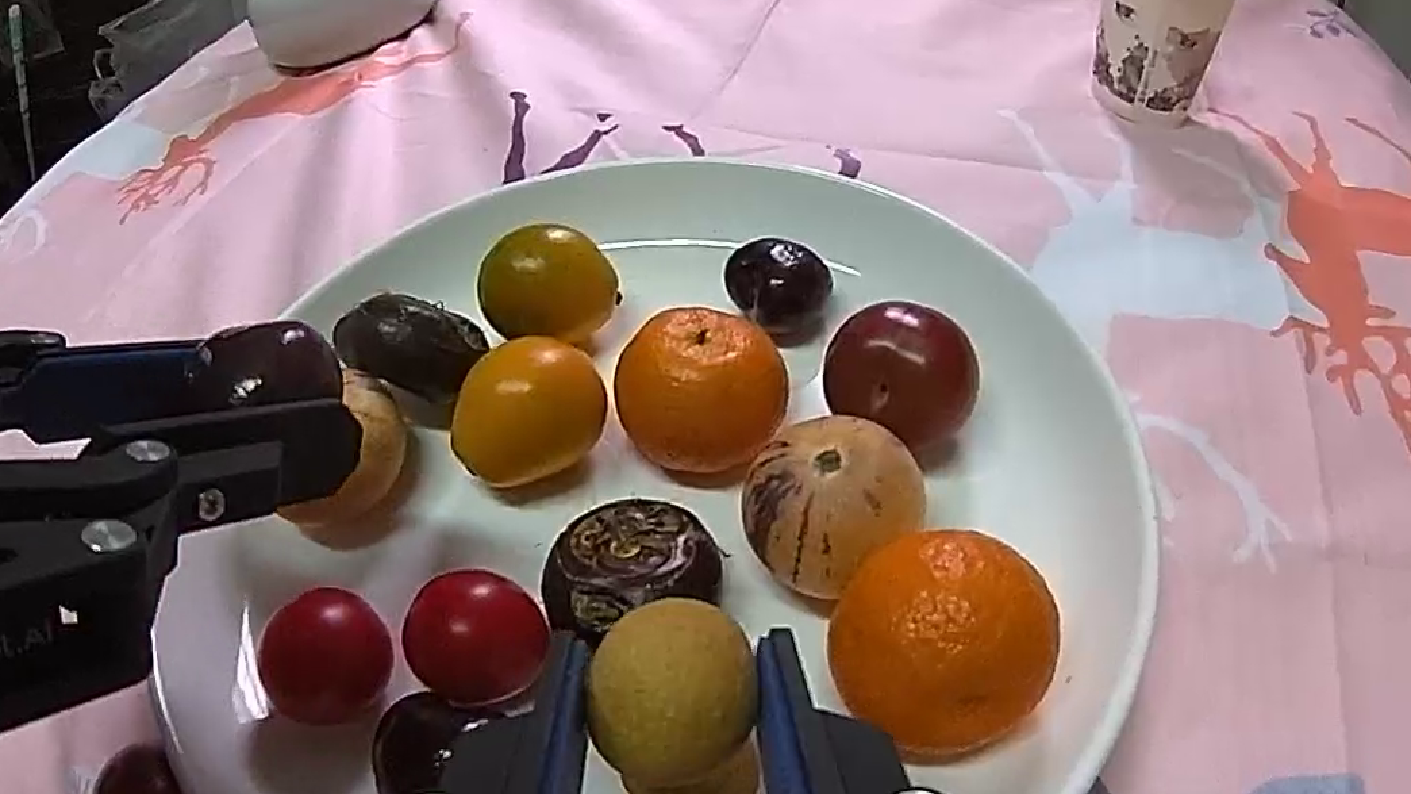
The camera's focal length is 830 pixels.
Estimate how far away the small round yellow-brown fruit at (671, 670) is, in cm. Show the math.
Real size: about 2.6 cm
Edges: (671, 599), (671, 786)
Size in the image = 786 - 599 = 187 px
Depth = focal length * real size / size in the image = 830 * 2.6 / 187 = 11.5 cm
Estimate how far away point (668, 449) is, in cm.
21.3
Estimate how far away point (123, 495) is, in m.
0.093
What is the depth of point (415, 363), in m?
0.223
